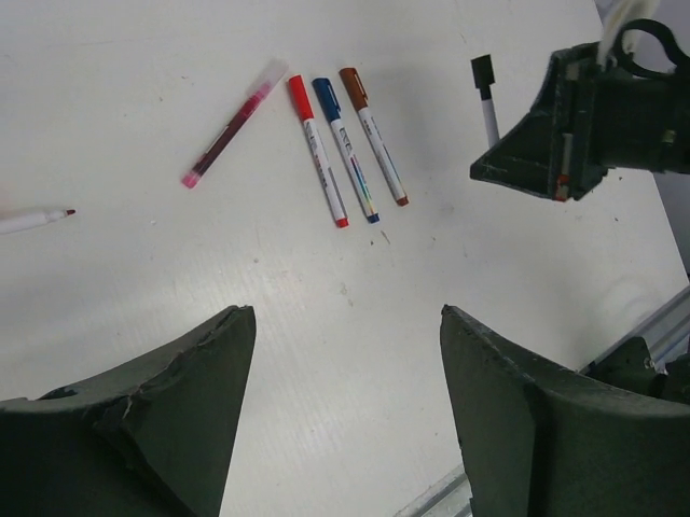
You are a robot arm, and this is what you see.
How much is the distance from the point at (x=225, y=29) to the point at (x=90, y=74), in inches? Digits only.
4.6
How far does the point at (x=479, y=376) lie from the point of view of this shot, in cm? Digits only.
10.3
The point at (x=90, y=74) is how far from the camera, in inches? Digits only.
12.0
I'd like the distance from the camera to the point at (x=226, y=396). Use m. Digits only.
0.117
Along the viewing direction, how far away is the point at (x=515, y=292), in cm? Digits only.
46.8
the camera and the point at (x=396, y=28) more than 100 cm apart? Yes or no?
no
